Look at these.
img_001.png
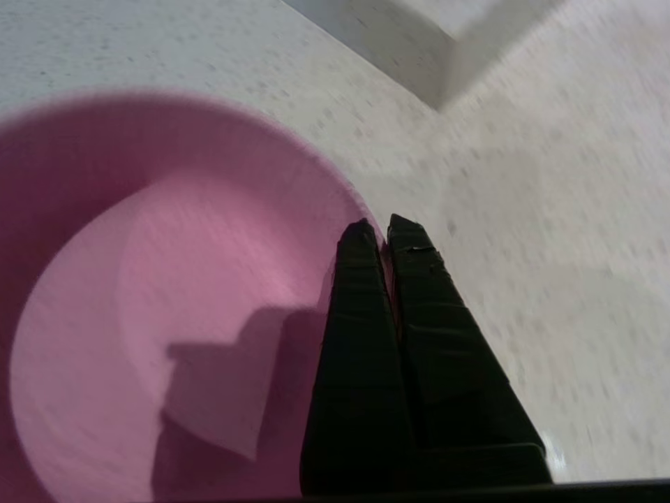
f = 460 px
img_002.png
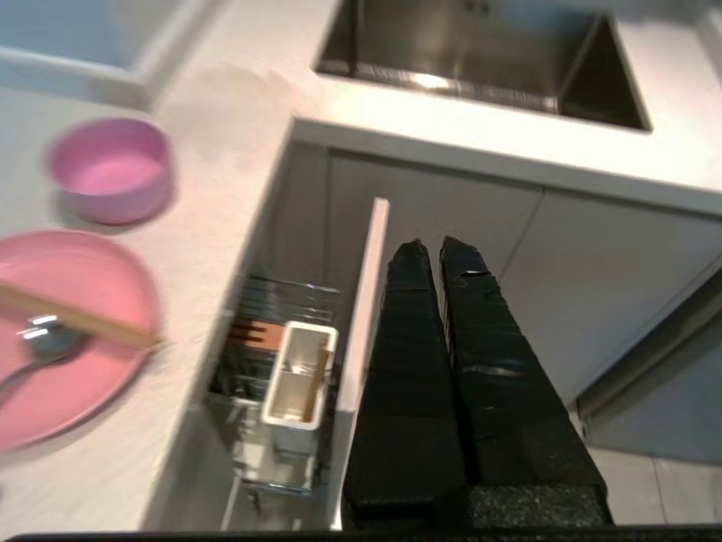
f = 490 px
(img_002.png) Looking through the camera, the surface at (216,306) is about 18.0 in away.
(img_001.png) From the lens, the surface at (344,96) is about 8.2 in away.
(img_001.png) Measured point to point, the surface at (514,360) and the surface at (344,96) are 5.3 in apart.
